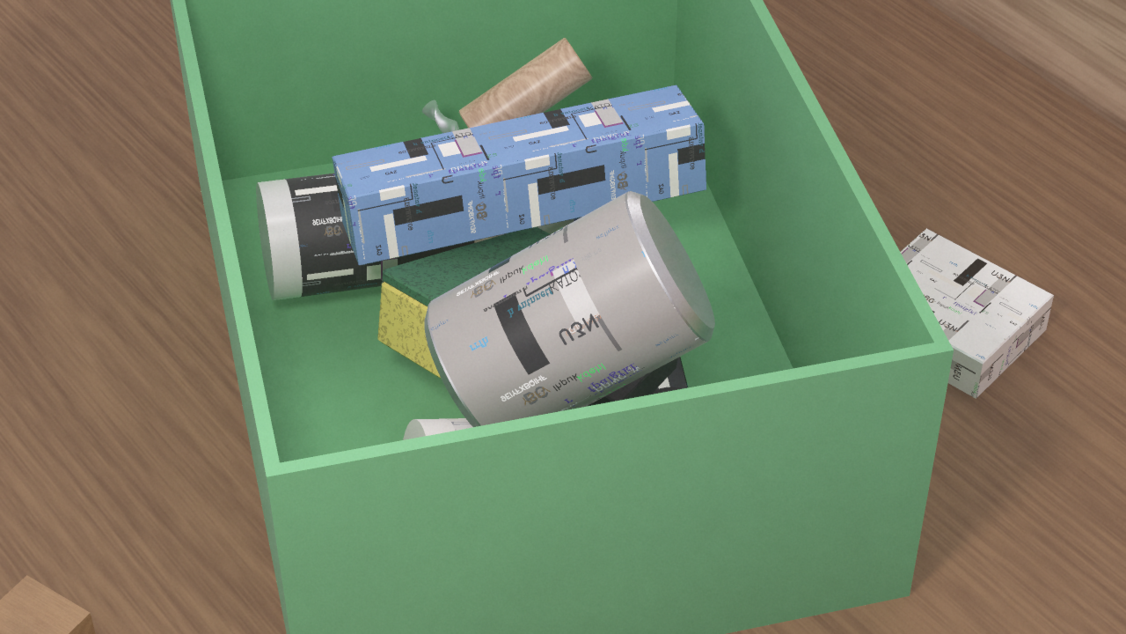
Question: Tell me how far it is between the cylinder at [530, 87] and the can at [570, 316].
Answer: 26.2 centimetres

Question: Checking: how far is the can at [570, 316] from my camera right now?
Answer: 88.3 centimetres

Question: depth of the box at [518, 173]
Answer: 105.0 centimetres

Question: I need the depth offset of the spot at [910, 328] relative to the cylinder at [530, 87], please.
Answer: -17.7 centimetres

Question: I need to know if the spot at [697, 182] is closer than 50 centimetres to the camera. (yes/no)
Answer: no

